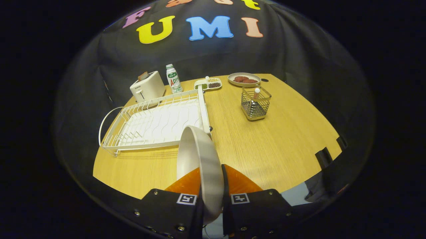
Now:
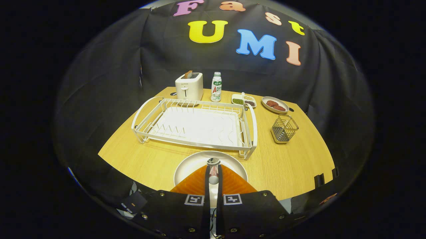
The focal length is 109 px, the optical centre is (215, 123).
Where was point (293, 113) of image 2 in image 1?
[267, 83]
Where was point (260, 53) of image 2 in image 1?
[215, 34]
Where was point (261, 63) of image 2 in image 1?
[220, 43]
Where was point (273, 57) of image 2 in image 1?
[231, 35]
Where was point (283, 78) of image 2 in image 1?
[248, 53]
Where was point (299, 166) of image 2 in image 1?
[290, 144]
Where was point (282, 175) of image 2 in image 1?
[266, 160]
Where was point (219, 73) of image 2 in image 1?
[170, 65]
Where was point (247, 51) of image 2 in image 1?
[201, 36]
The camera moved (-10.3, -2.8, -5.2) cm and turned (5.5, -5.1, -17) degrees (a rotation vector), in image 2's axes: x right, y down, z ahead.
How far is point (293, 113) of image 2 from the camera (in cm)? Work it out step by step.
Match in image 1: (267, 83)
Lens distortion: too large to triangulate
Depth ≈ 60.7 cm
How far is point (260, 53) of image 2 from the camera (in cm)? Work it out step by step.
Match in image 1: (215, 34)
Lens distortion: too large to triangulate
Depth ≈ 67.5 cm
